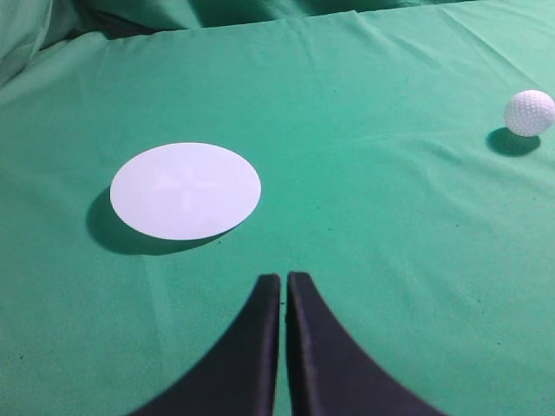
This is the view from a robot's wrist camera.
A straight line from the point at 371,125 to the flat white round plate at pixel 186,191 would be 19 cm long.
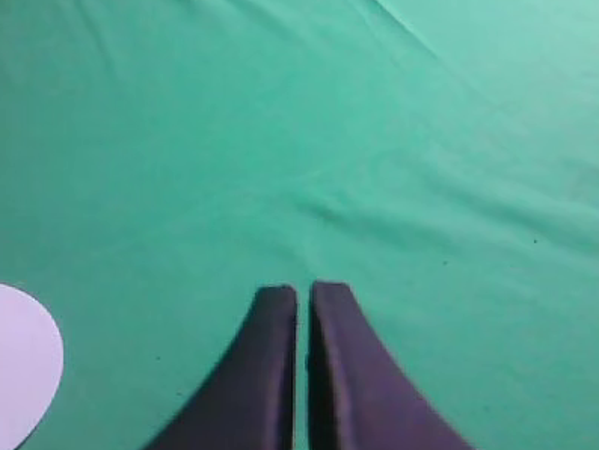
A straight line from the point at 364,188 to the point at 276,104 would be 10 cm long.
